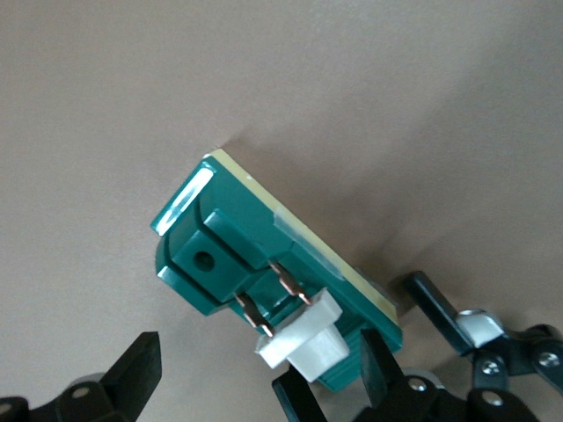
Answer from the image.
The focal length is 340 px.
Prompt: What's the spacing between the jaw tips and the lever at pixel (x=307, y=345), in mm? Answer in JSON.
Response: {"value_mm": 36}

